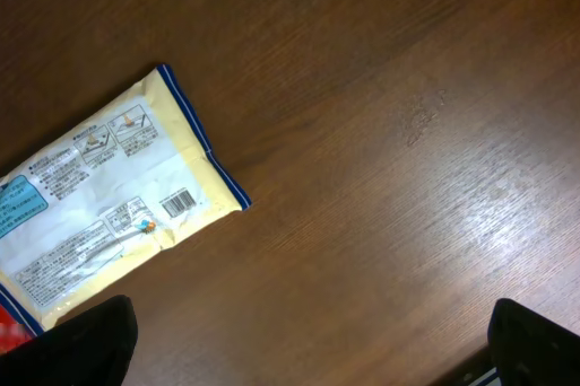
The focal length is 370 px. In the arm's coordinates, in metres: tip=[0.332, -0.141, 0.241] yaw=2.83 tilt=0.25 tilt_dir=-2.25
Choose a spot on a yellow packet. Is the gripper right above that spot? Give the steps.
Yellow packet: pixel (89, 208)
Where the gripper would land: (287, 169)
Error right in the image ≈ -0.164 m
Error up in the image ≈ -0.026 m
Image right, in the arm's axes = (cos(yaw), sin(yaw)) = (cos(2.83), sin(2.83)) = (-0.952, 0.307)
Image up, in the arm's axes = (-sin(yaw), cos(yaw)) = (-0.307, -0.952)
Move = error right × image right + error up × image up = -0.164 × (-0.952, 0.307) + (-0.026) × (-0.307, -0.952) = (0.164, -0.026) m
Goal = tip + move = (0.332, -0.141) + (0.164, -0.026) = (0.496, -0.167) m
Length of the move = √(0.164² + (-0.026)²) = 0.166 m
Lined up (within 0.02 m)? 0.166 ≥ 0.02, so no
